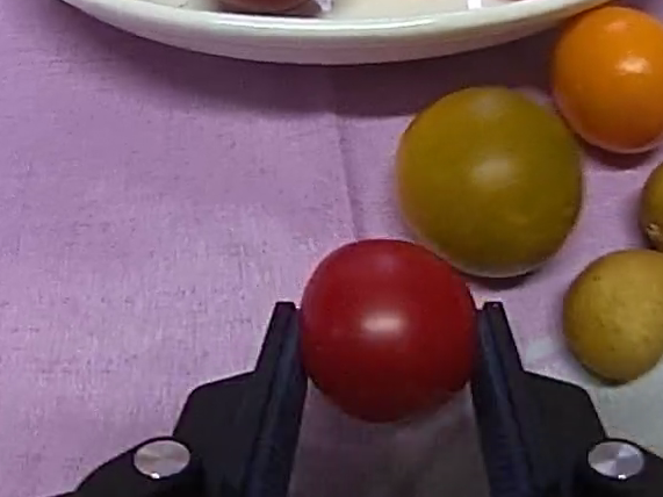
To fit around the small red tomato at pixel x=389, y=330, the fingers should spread 0.027 meters.
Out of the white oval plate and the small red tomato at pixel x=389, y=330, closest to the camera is the small red tomato.
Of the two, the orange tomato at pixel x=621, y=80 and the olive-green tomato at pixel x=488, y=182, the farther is the orange tomato.
